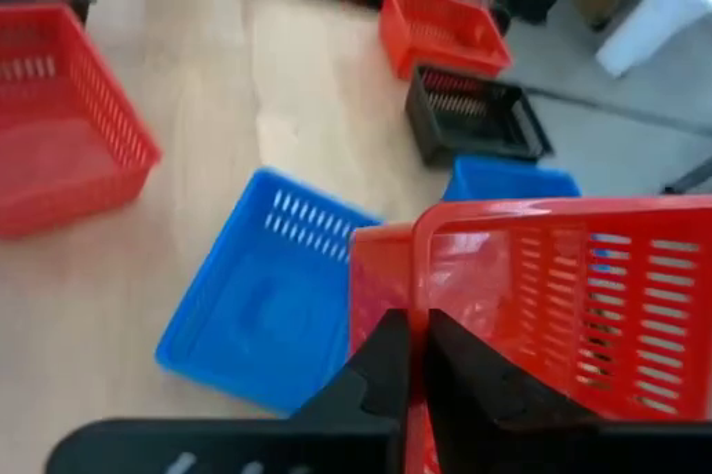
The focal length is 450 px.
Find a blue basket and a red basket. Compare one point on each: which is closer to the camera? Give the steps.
Blue basket: at (254, 339), depth ≈ 31.1 cm
Red basket: at (436, 32), depth ≈ 57.2 cm
Compare the depths: 31.1 < 57.2
Closer: blue basket
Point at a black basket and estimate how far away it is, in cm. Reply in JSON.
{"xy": [469, 112], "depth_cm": 53.3}
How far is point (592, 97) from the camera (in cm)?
254.6
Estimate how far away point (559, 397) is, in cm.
6.4
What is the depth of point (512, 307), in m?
0.18
